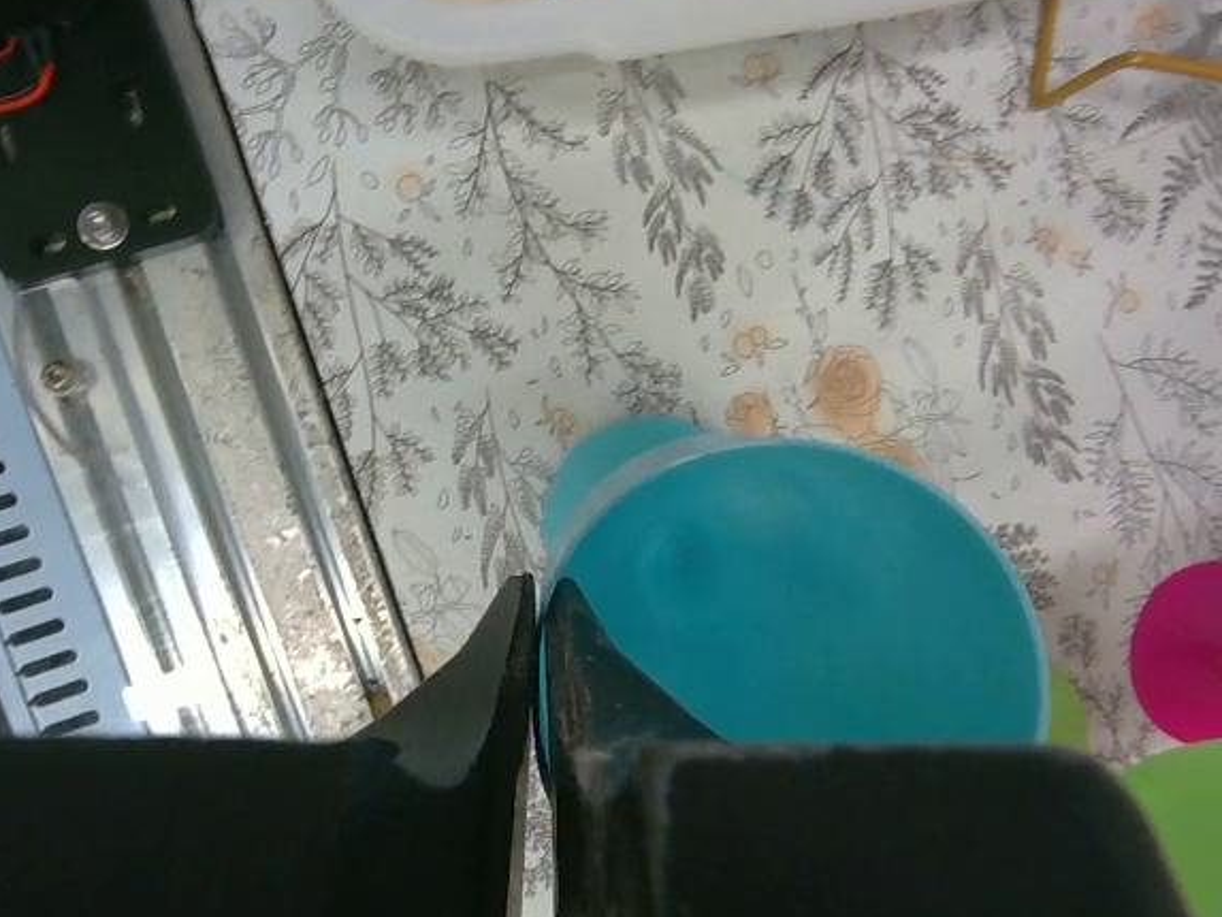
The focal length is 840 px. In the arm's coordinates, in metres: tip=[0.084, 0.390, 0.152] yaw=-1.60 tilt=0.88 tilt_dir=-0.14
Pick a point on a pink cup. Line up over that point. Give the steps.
Pink cup: at (1176, 636)
Going straight down, the gripper lands at: (493, 544)
Gap right in the image ≈ 0.272 m
Gap up in the image ≈ -0.039 m
Image right, in the arm's axes = (cos(yaw), sin(yaw)) = (cos(-1.60), sin(-1.60)) = (-0.029, -1.000)
Image up, in the arm's axes = (-sin(yaw), cos(yaw)) = (1.000, -0.029)
Move = gap right × image right + gap up × image up = 0.272 × (-0.029, -1.000) + (-0.039) × (1.000, -0.029) = (-0.047, -0.271) m
Goal = tip + move = (0.084, 0.390) + (-0.047, -0.271) = (0.037, 0.119) m
Length of the move = √((-0.047)² + (-0.271)²) = 0.275 m
Lined up before moving (within 0.02 m)? 0.275 ≥ 0.02, so no
